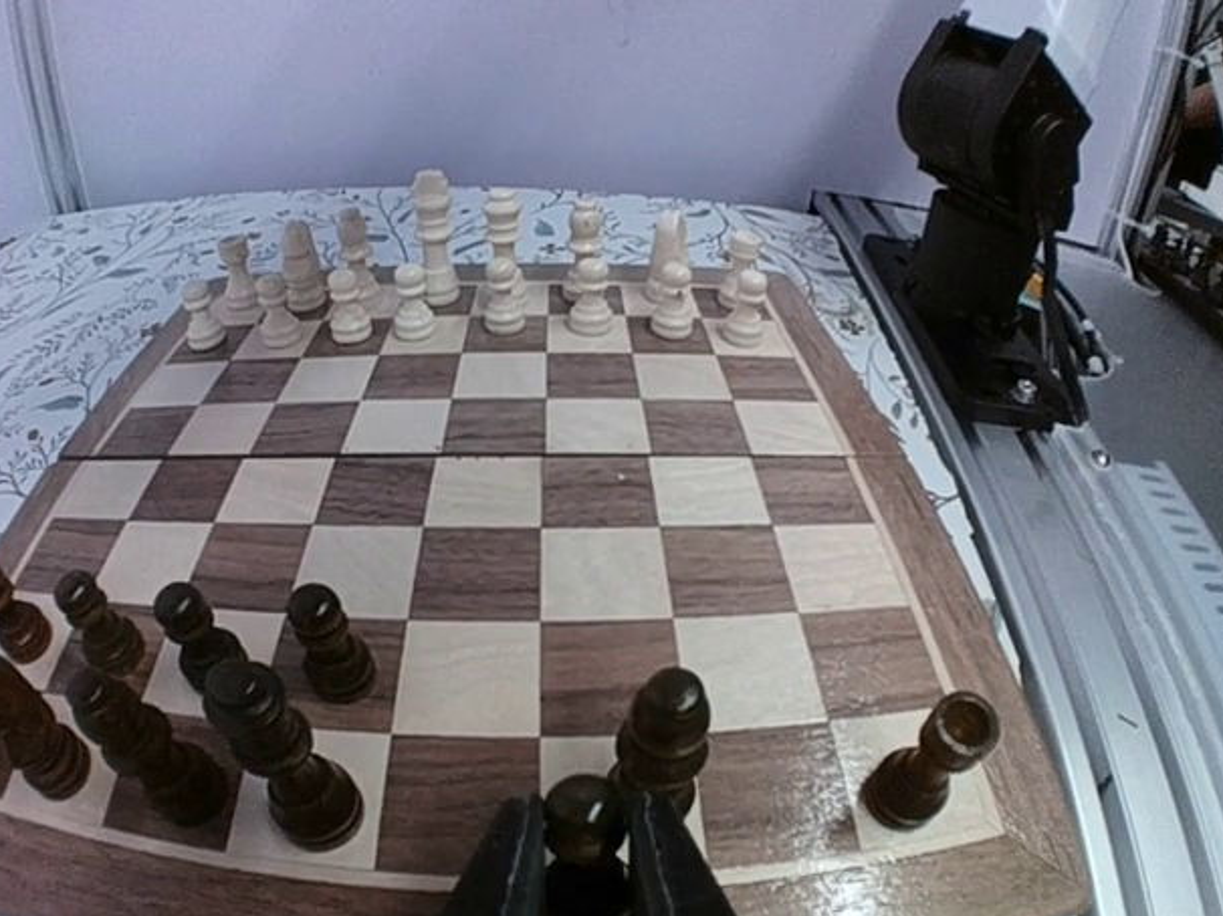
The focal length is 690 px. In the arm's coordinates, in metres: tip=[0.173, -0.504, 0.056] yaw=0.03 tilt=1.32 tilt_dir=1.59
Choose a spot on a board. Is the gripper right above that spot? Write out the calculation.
Board: at (547, 515)
Going straight down, the gripper lands at: (584, 872)
Error right in the image ≈ -0.009 m
Error up in the image ≈ 0.092 m
Image right, in the arm's axes = (cos(yaw), sin(yaw)) = (cos(0.03), sin(0.03)) = (1.000, 0.030)
Image up, in the arm's axes = (-sin(yaw), cos(yaw)) = (-0.030, 1.000)
Move = error right × image right + error up × image up = -0.009 × (1.000, 0.030) + 0.092 × (-0.030, 1.000) = (-0.012, 0.092) m
Goal = tip + move = (0.173, -0.504) + (-0.012, 0.092) = (0.161, -0.412) m
Distance to move = √((-0.012)² + 0.092²) = 0.093 m
Lined up (within 0.02 m)? 0.093 ≥ 0.02, so no
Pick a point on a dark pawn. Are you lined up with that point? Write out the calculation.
Dark pawn: at (338, 656)
Going straight down, the gripper lands at: (584, 872)
Error right in the image ≈ -0.050 m
Error up in the image ≈ 0.037 m
Image right, in the arm's axes = (cos(yaw), sin(yaw)) = (cos(0.03), sin(0.03)) = (1.000, 0.030)
Image up, in the arm's axes = (-sin(yaw), cos(yaw)) = (-0.030, 1.000)
Move = error right × image right + error up × image up = -0.050 × (1.000, 0.030) + 0.037 × (-0.030, 1.000) = (-0.051, 0.035) m
Goal = tip + move = (0.173, -0.504) + (-0.051, 0.035) = (0.122, -0.469) m
Distance to move = √((-0.051)² + 0.035²) = 0.062 m
Lined up (within 0.02 m)? 0.062 ≥ 0.02, so no
